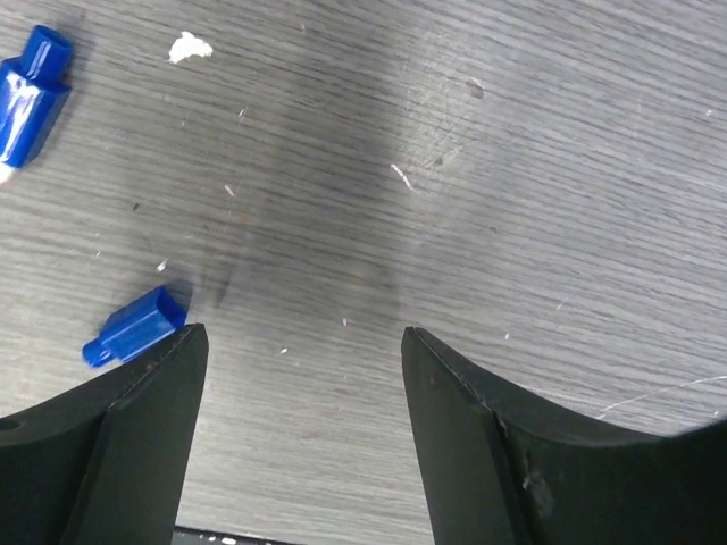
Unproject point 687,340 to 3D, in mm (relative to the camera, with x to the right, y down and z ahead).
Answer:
(114, 24, 185)

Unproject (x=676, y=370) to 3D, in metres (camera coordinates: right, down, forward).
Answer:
(0.114, 0.036, 0.192)

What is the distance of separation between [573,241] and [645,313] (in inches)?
1.71

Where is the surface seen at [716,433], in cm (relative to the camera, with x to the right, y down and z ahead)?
(2.8, 1.3, 4.2)

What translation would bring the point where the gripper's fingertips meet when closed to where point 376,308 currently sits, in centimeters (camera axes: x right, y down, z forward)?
(2.3, -0.8, 1.3)

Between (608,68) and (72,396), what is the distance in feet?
0.48

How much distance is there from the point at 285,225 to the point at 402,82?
0.165ft

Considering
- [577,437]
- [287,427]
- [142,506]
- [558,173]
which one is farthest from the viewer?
[287,427]

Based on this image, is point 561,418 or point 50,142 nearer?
point 561,418

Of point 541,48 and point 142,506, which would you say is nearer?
point 142,506

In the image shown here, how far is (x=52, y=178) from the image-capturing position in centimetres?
12.7

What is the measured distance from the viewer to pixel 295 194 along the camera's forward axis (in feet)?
0.46

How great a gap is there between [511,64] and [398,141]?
0.110 feet

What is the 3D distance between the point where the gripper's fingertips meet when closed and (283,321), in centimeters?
1.4

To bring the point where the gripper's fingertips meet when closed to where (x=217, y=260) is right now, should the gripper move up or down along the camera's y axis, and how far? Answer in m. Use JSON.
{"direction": "up", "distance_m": 0.024}

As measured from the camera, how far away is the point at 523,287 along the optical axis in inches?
6.49

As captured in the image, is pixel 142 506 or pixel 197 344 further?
pixel 197 344

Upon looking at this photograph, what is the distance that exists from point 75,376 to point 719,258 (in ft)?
0.71

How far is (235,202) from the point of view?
0.14 m

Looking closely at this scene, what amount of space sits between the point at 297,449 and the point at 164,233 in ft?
0.33

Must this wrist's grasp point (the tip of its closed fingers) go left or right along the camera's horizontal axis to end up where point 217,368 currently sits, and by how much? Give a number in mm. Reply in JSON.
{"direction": "left", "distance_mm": 32}

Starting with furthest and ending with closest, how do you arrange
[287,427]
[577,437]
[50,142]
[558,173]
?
[287,427] > [558,173] > [50,142] > [577,437]

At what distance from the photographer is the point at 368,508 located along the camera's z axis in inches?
8.41

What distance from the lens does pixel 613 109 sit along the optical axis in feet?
0.46

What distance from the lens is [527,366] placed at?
182 mm

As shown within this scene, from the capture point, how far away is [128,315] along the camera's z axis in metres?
0.14

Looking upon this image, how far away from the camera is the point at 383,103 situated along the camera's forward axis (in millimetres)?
130
